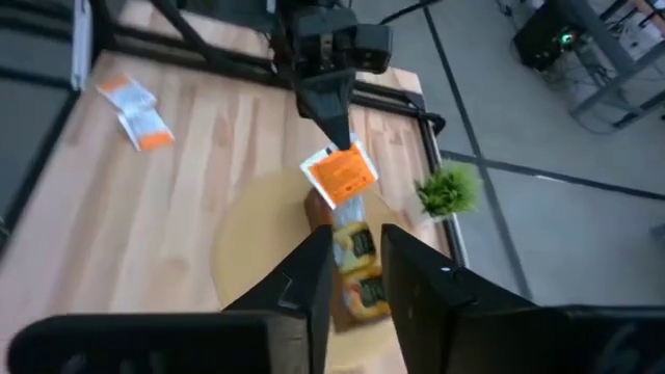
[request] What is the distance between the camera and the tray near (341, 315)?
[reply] approximately 52.2 centimeters
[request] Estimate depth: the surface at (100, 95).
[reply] approximately 61.9 centimeters
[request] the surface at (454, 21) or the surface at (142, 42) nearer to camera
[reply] the surface at (142, 42)
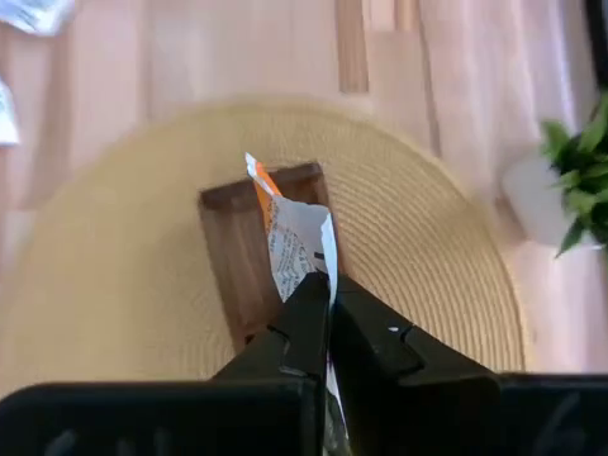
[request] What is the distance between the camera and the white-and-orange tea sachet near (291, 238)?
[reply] approximately 11.8 centimeters
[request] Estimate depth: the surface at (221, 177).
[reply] approximately 29.4 centimeters
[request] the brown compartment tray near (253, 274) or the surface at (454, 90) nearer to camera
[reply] the brown compartment tray near (253, 274)
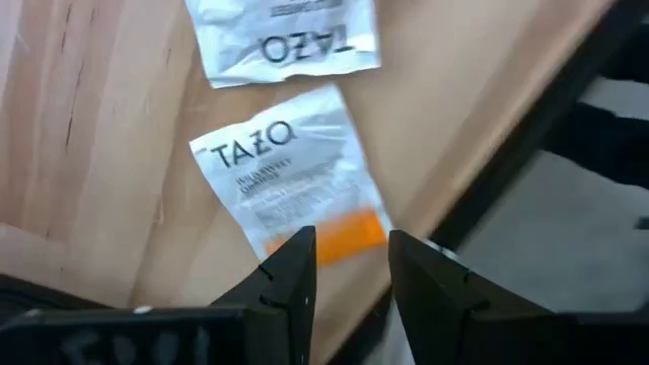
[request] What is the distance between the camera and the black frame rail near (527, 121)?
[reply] approximately 14.2 centimeters
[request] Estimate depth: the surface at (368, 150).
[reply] approximately 14.4 centimeters
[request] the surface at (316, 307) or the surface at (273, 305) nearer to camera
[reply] the surface at (273, 305)
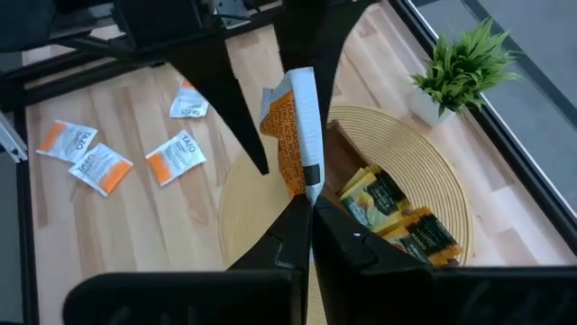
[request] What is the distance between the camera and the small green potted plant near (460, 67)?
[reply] approximately 37.9 centimeters
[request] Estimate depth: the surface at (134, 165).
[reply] approximately 47.9 centimeters
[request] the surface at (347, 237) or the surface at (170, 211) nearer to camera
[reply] the surface at (347, 237)
